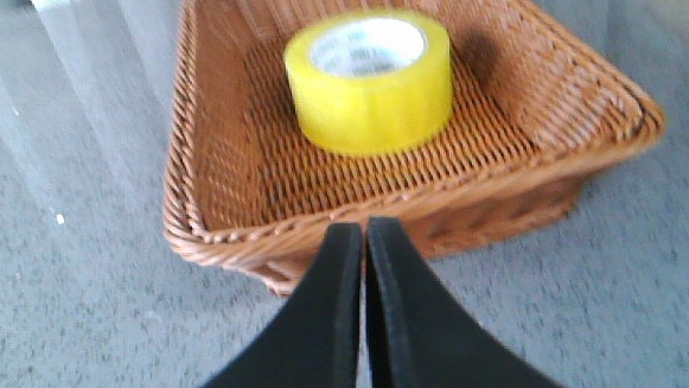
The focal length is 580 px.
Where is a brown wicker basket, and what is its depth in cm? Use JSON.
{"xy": [546, 116], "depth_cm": 35.2}
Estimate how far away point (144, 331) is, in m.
0.29
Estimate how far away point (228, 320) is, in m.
0.29
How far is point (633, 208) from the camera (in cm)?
31.8
